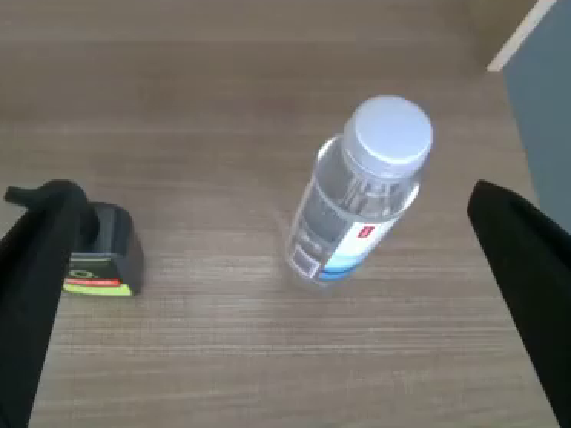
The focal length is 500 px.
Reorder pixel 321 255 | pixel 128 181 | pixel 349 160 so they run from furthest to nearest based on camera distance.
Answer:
pixel 128 181 → pixel 321 255 → pixel 349 160

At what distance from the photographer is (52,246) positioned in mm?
99

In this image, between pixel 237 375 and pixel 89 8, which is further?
pixel 89 8

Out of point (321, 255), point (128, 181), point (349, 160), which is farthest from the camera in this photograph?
point (128, 181)

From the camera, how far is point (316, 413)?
1.218 feet

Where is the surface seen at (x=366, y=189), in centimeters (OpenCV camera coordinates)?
(3.9, -1.2, 25.3)

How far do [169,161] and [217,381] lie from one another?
0.627ft

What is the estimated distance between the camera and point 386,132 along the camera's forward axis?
23.7 cm

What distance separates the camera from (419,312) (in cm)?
41.7

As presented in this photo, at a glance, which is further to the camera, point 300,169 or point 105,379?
point 300,169

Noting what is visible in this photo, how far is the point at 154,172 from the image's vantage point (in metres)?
0.430

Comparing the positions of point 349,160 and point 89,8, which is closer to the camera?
point 349,160

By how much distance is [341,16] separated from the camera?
535 millimetres

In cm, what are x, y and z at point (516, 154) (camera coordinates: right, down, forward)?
(21.9, -5.7, 50.4)

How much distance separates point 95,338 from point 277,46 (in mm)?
325

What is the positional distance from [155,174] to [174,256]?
0.078 metres

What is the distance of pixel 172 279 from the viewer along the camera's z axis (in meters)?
0.394

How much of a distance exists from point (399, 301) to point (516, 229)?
324 mm

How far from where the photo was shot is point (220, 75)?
1.581 feet

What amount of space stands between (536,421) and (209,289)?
26.7 centimetres

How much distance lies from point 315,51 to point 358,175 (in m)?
0.300

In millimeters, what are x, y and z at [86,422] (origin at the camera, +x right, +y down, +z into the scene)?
(-142, 150, 342)

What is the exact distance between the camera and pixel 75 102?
0.446m
